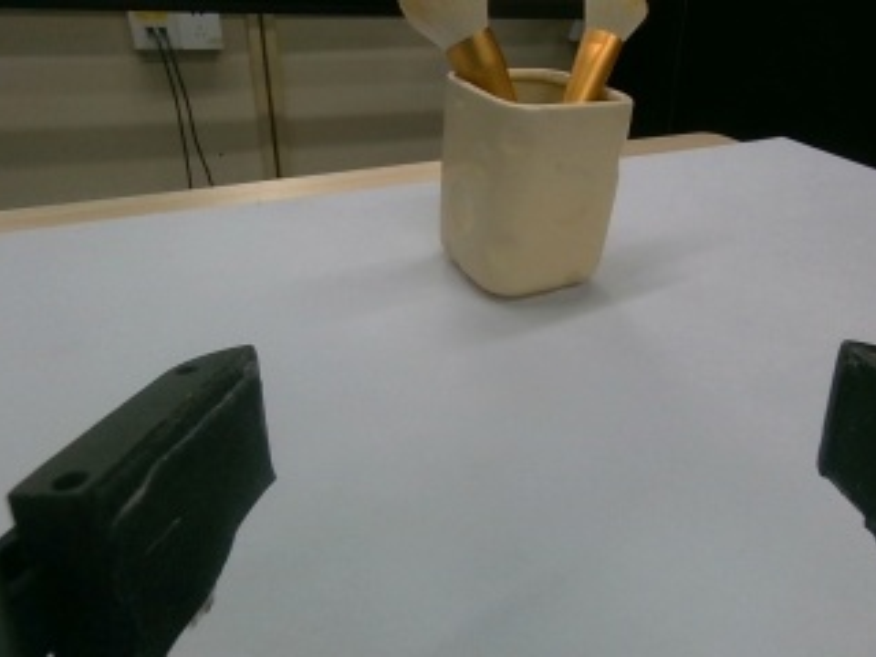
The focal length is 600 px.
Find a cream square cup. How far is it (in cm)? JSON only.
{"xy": [529, 157], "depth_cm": 28.8}
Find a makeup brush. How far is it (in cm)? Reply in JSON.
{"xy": [592, 64], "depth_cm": 31.3}
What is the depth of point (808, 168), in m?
0.60
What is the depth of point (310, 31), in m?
1.38
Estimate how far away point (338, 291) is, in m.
0.33
